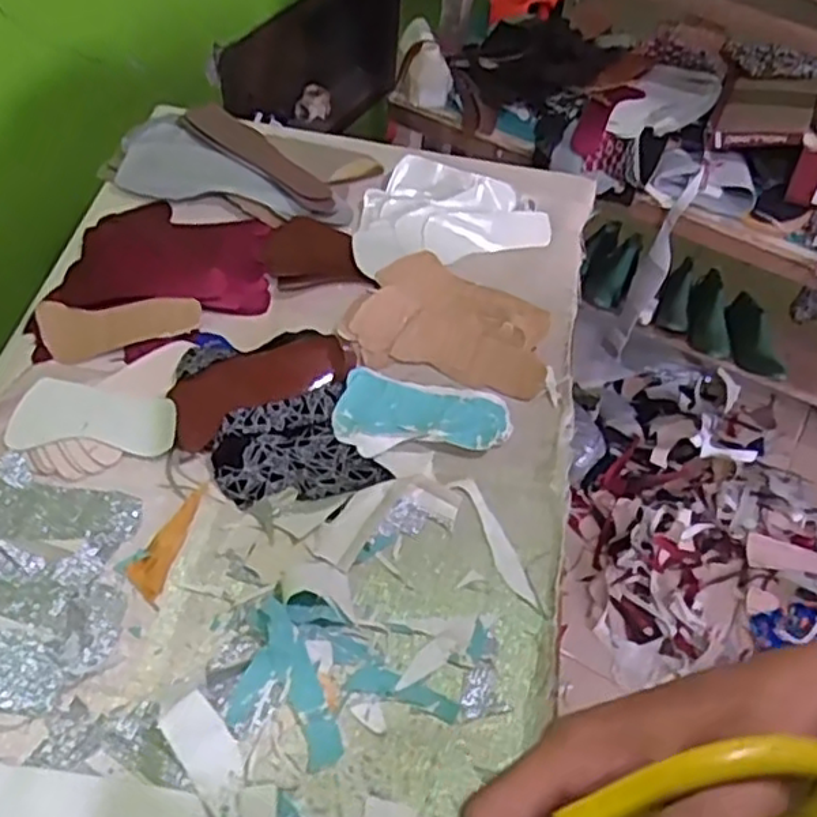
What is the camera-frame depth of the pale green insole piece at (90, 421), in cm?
76.9
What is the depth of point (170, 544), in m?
0.717
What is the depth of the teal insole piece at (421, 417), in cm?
80.7
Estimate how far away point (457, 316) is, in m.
0.868
